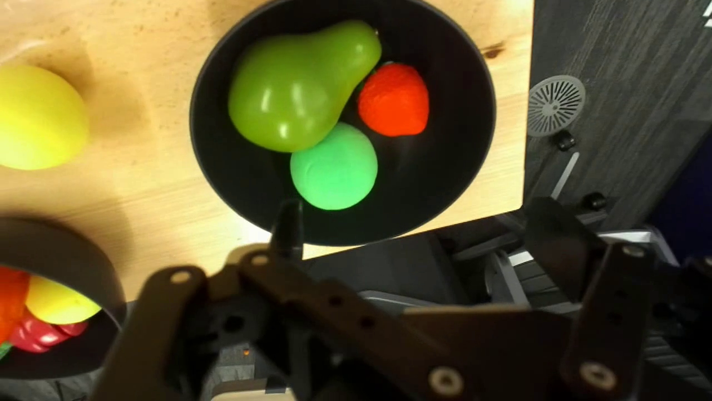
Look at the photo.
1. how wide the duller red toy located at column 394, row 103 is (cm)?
4.3
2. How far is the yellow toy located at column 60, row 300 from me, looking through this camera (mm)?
307
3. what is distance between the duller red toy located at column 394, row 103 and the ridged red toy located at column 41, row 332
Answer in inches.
13.7
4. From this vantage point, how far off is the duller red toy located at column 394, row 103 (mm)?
244
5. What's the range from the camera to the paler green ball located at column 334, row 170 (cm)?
25.6
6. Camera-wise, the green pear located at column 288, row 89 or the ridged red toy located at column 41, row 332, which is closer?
green pear
